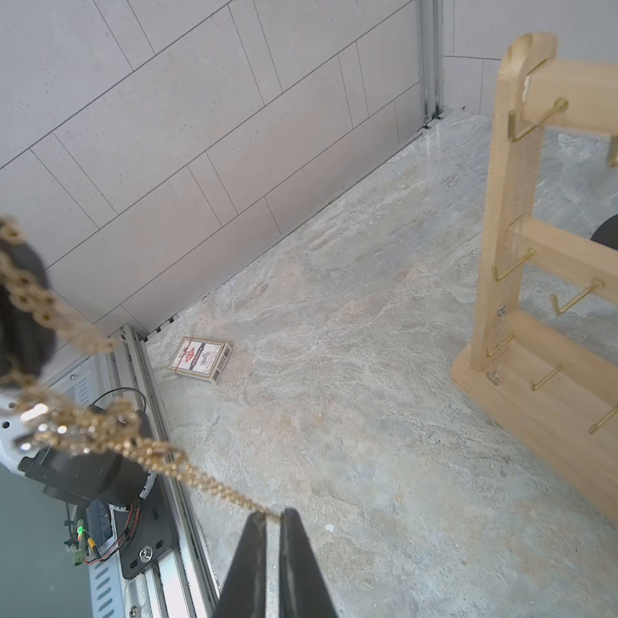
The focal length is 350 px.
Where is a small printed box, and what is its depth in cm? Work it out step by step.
Pixel: (202, 357)
Edge pixels: (194, 377), (205, 340)
Apparent size = sqrt((205 - 194)^2 + (377 - 340)^2) = 39 px
Real size: about 5.8 cm
Distance from the camera = focal length * real size / apparent size = 350 * 5.8 / 39 = 52.1 cm
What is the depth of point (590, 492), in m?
0.278
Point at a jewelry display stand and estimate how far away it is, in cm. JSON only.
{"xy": [545, 387], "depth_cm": 27.5}
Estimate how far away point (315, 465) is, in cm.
39.1
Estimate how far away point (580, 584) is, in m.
0.262
